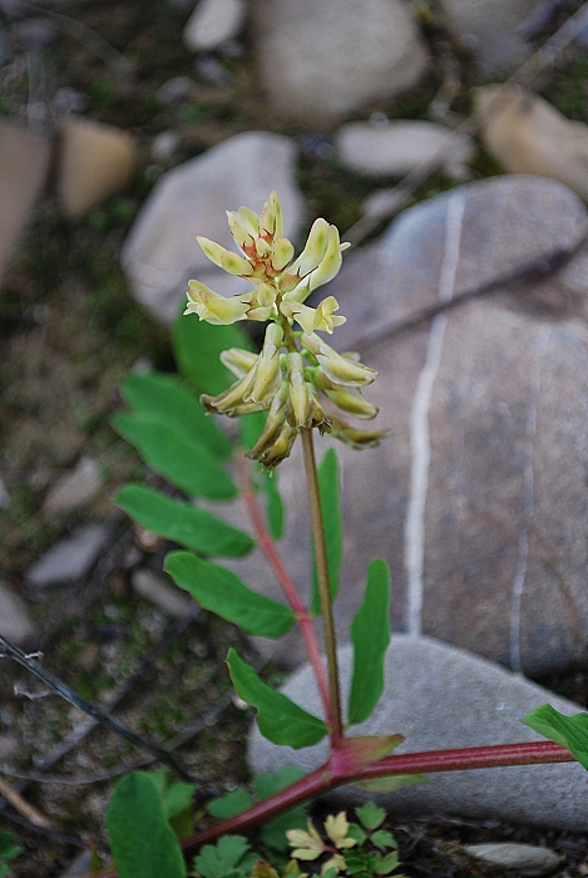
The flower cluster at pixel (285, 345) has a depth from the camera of 22.0 cm.
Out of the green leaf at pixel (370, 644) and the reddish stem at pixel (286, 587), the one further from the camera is the reddish stem.
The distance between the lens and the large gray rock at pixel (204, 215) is 36.4 cm.
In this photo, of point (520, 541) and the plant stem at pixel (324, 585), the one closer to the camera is the plant stem at pixel (324, 585).
